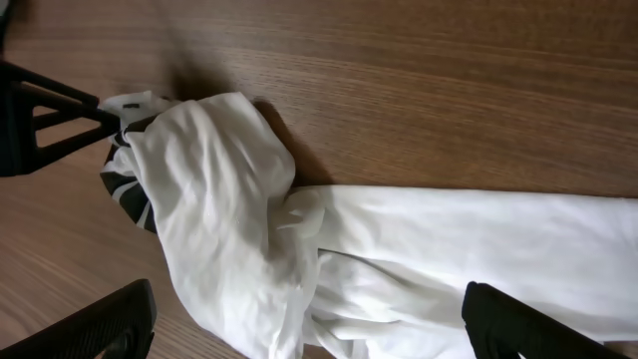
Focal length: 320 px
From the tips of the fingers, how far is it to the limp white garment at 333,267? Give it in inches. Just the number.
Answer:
6.8
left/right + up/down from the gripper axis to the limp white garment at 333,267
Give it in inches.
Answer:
right by 0.5 / down by 4.1
